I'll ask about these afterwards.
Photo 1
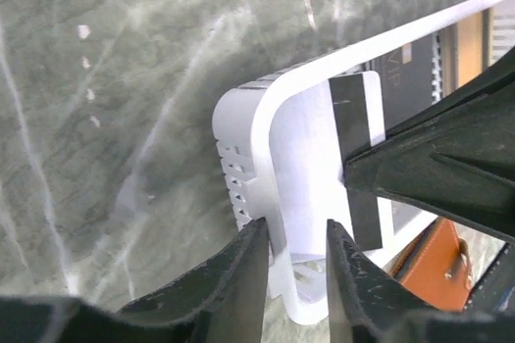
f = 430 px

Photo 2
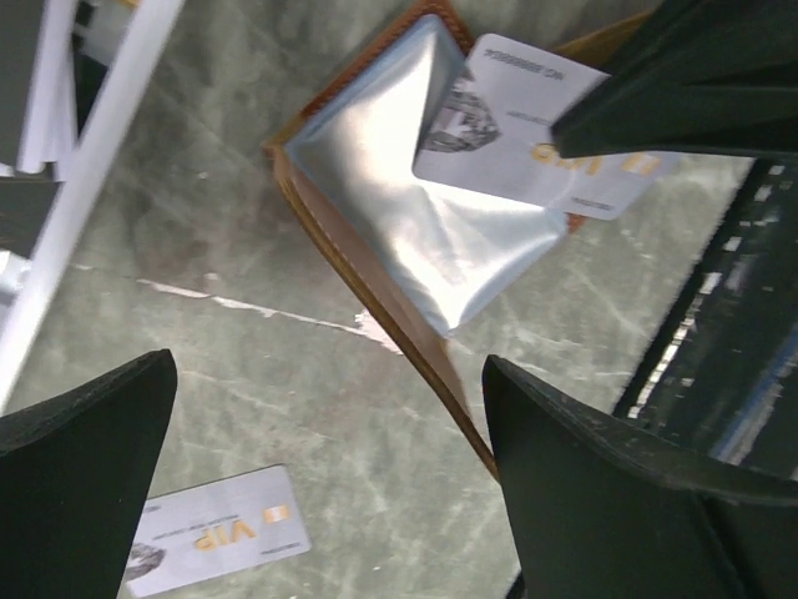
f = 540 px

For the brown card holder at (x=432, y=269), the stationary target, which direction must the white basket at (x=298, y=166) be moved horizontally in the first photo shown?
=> Right
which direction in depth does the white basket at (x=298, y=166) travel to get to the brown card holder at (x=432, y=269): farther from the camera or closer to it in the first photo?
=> Farther
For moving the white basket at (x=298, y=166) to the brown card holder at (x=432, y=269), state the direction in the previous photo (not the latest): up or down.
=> Down
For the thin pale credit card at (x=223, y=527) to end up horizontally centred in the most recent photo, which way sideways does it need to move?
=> Right
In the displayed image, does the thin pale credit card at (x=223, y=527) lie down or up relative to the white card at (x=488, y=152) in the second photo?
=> Down
